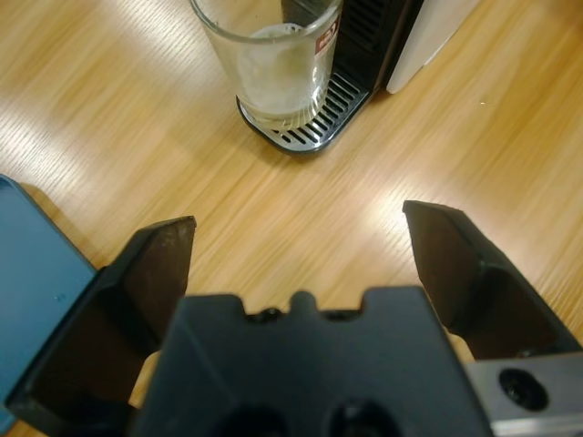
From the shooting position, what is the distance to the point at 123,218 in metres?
0.220

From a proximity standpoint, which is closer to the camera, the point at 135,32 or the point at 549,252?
the point at 549,252

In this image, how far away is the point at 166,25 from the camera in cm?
23.8

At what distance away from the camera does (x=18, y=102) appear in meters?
0.234

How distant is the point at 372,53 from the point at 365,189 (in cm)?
9.2

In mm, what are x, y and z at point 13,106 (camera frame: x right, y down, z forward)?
(-257, -118, 233)

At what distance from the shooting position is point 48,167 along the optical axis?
0.742 feet

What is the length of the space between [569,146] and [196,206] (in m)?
0.312

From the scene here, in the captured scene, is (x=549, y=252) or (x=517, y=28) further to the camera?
(x=517, y=28)

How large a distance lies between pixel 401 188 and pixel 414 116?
62 millimetres

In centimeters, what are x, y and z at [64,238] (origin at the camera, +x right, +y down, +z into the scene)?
(-18.7, 0.2, 21.4)

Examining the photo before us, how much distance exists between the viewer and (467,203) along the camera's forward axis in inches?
8.45

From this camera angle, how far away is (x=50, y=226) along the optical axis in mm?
214

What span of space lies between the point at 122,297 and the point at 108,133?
0.218 metres

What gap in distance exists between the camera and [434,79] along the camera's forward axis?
0.227 m

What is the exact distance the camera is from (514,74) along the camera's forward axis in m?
0.226
